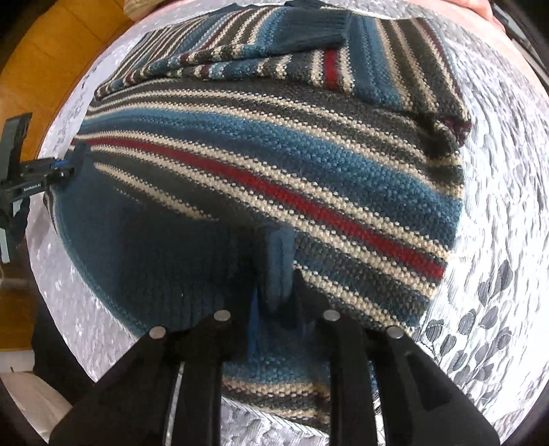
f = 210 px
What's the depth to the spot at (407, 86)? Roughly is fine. ~12 centimeters.
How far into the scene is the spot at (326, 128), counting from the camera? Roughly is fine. ~13 centimeters.
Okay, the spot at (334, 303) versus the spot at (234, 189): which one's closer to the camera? The spot at (334, 303).
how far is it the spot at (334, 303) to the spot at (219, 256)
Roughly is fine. ~7 centimeters.
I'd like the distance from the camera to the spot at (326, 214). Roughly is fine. ~12 centimeters.
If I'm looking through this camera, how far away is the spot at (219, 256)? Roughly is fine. ~12 centimeters.
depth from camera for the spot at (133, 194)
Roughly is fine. ~15 centimeters.
